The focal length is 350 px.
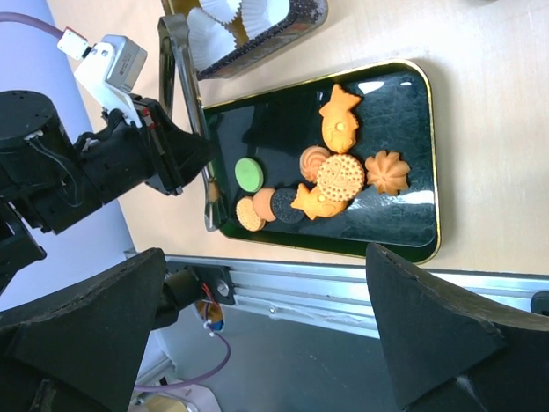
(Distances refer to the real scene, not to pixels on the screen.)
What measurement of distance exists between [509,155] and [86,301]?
298 mm

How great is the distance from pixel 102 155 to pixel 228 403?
0.606 meters

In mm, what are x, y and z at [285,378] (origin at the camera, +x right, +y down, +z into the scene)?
(17, 275, 550)

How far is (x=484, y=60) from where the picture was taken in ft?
0.851

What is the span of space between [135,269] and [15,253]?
0.728 ft

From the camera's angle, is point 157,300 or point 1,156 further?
point 1,156

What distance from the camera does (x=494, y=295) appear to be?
30.5 cm

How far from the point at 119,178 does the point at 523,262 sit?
360 mm

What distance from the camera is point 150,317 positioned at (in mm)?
132

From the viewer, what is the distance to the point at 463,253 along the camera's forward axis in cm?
31.2

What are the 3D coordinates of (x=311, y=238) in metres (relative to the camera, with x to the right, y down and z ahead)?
(0.045, 0.038, 0.416)

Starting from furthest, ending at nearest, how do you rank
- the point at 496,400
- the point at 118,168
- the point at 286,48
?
the point at 286,48 → the point at 118,168 → the point at 496,400

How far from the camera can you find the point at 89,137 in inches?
12.54

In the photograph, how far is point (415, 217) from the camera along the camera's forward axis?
12.95 inches

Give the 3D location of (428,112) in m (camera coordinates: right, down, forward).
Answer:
(0.130, -0.079, 0.293)

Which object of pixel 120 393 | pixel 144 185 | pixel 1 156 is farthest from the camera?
pixel 144 185

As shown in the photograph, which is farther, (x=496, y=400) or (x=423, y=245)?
(x=423, y=245)

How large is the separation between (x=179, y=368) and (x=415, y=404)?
84.0 cm

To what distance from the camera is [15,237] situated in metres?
0.269

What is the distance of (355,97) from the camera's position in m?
0.324

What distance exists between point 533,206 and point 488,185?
3.5 centimetres

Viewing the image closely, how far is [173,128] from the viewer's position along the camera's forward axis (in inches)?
14.12

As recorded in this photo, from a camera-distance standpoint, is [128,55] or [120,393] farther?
[128,55]
